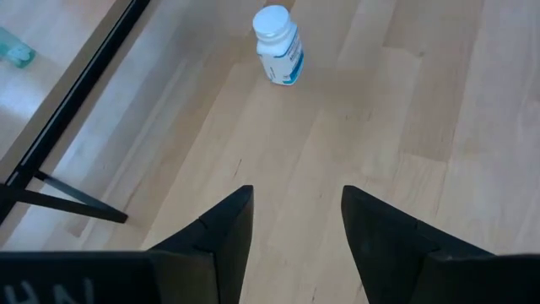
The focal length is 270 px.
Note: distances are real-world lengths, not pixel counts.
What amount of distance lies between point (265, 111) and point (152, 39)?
0.27 meters

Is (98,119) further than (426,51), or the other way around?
(98,119)

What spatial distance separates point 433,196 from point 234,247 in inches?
9.32

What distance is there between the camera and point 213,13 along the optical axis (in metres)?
0.44

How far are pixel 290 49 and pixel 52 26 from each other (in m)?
0.25

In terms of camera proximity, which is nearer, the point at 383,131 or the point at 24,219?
the point at 383,131

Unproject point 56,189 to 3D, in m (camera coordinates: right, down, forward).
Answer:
(-0.311, 0.050, 0.387)

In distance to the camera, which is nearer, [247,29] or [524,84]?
[524,84]

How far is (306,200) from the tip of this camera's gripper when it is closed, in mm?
180

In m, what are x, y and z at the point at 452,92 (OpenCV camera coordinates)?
(0.191, -0.066, 0.286)

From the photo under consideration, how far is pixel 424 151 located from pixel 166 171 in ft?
0.98

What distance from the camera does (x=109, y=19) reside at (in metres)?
0.26

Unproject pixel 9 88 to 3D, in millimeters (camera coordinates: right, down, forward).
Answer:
(-244, -61, 250)

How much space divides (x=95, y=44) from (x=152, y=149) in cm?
15.1

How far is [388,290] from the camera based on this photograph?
0.07 m

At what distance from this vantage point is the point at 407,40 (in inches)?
12.81

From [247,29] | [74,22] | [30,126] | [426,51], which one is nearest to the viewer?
[30,126]

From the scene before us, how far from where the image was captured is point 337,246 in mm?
261

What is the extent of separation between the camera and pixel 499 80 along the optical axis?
27.8cm

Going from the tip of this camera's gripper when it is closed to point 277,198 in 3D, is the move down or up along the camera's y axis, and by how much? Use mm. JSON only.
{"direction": "down", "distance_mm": 28}

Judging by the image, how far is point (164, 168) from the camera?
1.156 ft

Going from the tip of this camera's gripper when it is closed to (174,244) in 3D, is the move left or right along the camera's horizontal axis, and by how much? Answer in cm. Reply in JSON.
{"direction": "left", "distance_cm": 3.3}

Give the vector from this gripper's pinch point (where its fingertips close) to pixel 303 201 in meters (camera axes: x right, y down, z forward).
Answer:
(0.022, 0.030, 0.177)

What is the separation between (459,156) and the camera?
0.26 m

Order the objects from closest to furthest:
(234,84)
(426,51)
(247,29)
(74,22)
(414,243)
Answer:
(414,243), (74,22), (426,51), (234,84), (247,29)

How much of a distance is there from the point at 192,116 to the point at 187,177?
0.09 metres

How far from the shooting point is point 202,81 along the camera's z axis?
392mm
